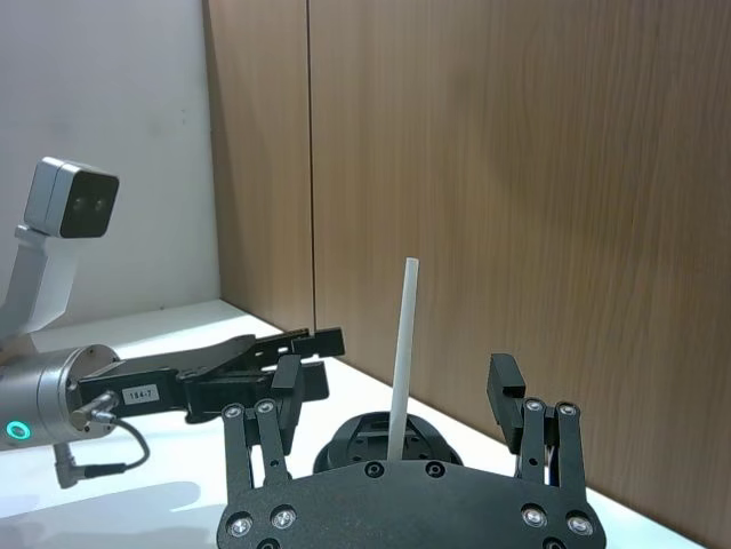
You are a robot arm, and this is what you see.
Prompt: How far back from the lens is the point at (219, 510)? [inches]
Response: 14.6 in

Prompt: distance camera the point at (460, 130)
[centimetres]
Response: 43.0 cm

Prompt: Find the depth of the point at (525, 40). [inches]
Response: 14.4 in

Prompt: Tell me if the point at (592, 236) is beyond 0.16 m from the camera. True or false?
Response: true

